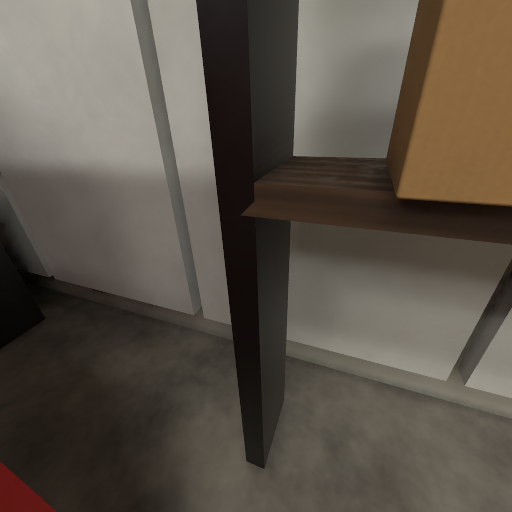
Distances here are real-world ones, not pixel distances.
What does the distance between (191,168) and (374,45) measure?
0.54m

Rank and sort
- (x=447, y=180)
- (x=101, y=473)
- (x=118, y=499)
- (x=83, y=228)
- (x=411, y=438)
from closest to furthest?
(x=447, y=180) < (x=118, y=499) < (x=101, y=473) < (x=411, y=438) < (x=83, y=228)

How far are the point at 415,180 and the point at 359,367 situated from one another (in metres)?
0.96

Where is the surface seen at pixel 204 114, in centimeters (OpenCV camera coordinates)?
(-14.0, -38.4, 69.8)

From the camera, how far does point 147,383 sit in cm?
105.7

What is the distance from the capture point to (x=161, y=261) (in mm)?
1045

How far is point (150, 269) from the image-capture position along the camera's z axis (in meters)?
1.09

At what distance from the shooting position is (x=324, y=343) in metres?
0.94

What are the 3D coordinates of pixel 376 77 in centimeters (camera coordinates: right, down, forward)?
(25.0, -37.1, 53.4)

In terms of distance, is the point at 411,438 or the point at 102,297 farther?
the point at 102,297

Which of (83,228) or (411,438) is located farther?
(83,228)

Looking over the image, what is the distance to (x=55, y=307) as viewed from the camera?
149.5 centimetres

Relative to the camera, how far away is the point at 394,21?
48.6 cm

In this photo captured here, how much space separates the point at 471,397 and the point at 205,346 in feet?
3.44

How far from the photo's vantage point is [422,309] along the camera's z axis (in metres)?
0.74

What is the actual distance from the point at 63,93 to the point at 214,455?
1.26m

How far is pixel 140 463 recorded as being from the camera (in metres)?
0.82

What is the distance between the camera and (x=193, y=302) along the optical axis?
1117mm

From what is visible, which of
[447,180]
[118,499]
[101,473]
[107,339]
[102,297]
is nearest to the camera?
[447,180]

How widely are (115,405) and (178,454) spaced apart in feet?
1.08

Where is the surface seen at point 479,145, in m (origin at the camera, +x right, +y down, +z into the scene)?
(0.201, -0.099, 0.232)

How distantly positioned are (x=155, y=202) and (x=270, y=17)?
0.70 meters
